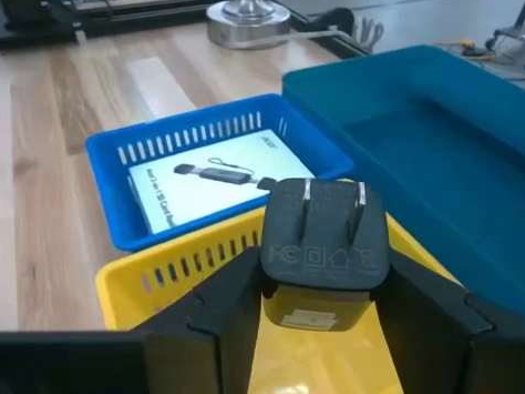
Q1. The black charger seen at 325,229 is fixed. To meet it, should the yellow tray seen at 310,362 go farther from the camera or closer to the camera? Choose one of those two.
(A) farther
(B) closer
A1. B

Q2. Picture-wise, does getting the yellow tray seen at 310,362 to the black charger require moving it down or up?
(A) up
(B) down
A2. A

